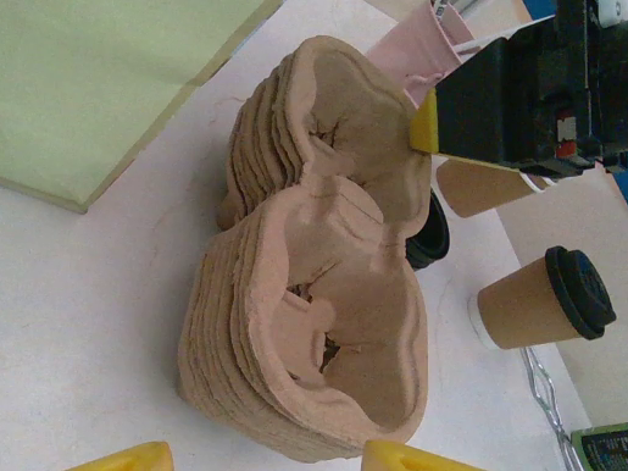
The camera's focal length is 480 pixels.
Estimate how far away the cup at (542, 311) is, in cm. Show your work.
Actual size ≈ 7.2 cm
Edges: (519, 270), (559, 341)
Apparent size = √((559 − 519)² + (341 − 270)²) = 81 px
Distance from the camera = focal length × actual size ÷ apparent size = 480 × 7.2 ÷ 81 = 42.7 cm
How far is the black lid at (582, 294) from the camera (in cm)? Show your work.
Actual size ≈ 8.5 cm
Edges: (558, 247), (602, 334)
Apparent size = √((602 − 558)² + (334 − 247)²) = 97 px
Distance from the camera = focal length × actual size ÷ apparent size = 480 × 8.5 ÷ 97 = 42.1 cm
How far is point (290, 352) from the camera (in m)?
0.24
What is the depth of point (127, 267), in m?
0.24
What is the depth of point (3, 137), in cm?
17.5
